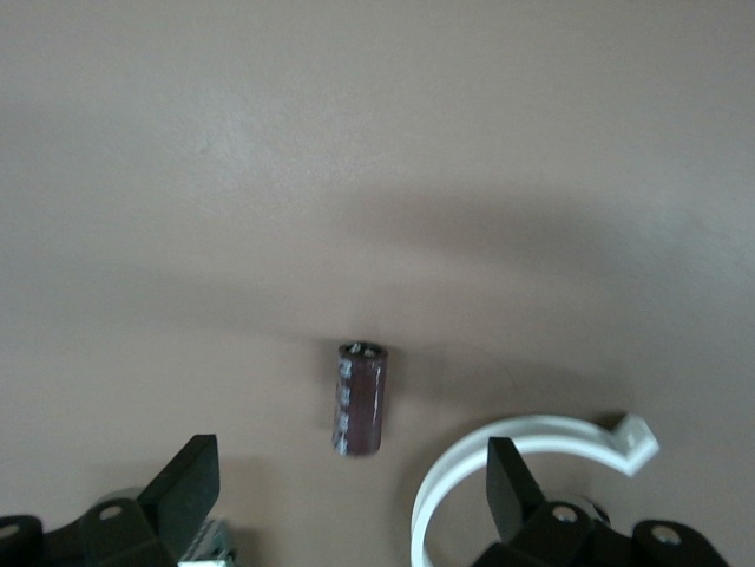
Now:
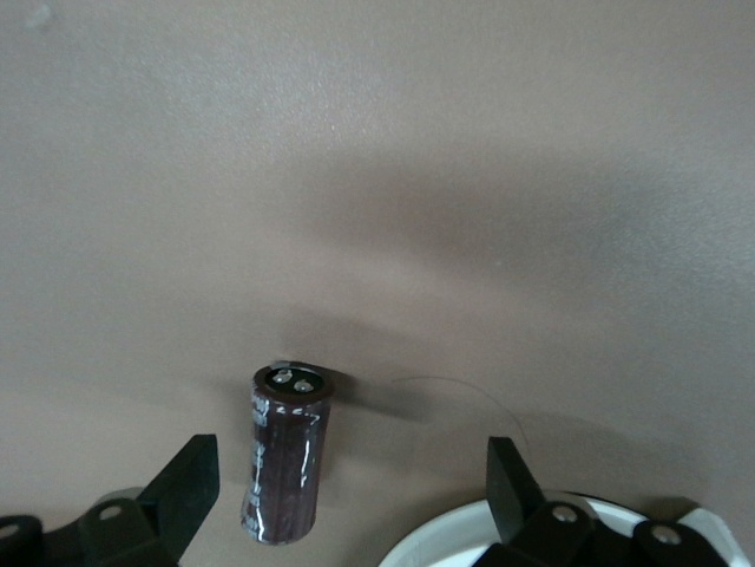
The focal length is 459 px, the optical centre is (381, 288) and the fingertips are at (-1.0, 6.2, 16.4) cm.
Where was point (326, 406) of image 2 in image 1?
[384, 365]
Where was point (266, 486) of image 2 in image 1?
[350, 418]
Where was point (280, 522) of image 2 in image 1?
[360, 442]
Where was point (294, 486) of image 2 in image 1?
[369, 417]
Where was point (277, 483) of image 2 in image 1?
[358, 416]
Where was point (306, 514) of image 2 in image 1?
[375, 436]
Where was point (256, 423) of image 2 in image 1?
[343, 377]
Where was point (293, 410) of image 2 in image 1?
[366, 366]
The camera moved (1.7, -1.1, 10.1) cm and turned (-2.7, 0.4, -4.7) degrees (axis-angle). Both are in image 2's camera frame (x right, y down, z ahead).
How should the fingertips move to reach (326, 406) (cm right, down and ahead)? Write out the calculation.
In image 1: (384, 365)
Lens distortion: small
With the camera's turn undone = (384, 365) rotated by (2.7, -0.4, 4.7) degrees = (375, 343)
Parallax in y = 343 - 406 = -63 px
Pixels from centre = 343 - 288 = 55 px
Depth = (focal length * move down - pixels from centre * move ahead) / parallax = (459 * (-1.1) - 55 * 10.1) / (-63) = (-504.9 - 555.5) / (-63) = -1060.4 / (-63) = 16.8 cm
Right of the camera = (x - centre x) * depth / focal length = (326 - 381) * 16.8 / 459 = -2.0 cm
Down from the camera = (y - centre y) * depth / focal length = (406 - 288) * 16.8 / 459 = 4.3 cm
Offset = (right, down, depth) - fingertips = (-2.0, 4.3, 16.8) - (-1.0, 6.2, 16.4) = (-1.0, -1.9, 0.4) cm
Would closing now pinch that exact spot? no
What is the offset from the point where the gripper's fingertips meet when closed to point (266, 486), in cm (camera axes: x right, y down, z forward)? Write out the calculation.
In image 1: (350, 418)
Lens distortion: small
With the camera's turn undone = (350, 418) rotated by (2.7, -0.4, 4.7) degrees = (338, 392)
Parallax in y = 392 - 486 = -94 px
Pixels from centre = 392 - 288 = 104 px
Depth = (focal length * move down - pixels from centre * move ahead) / parallax = (459 * (-1.1) - 104 * 10.1) / (-94) = (-504.9 - 1050.4) / (-94) = -1555.3 / (-94) = 16.5 cm
Right of the camera = (x - centre x) * depth / focal length = (266 - 381) * 16.5 / 459 = -4.1 cm
Down from the camera = (y - centre y) * depth / focal length = (486 - 288) * 16.5 / 459 = 7.1 cm
Offset = (right, down, depth) - fingertips = (-4.1, 7.1, 16.5) - (-1.0, 6.2, 16.4) = (-3.1, 0.9, 0.1) cm
Would closing now pinch that exact spot? maybe
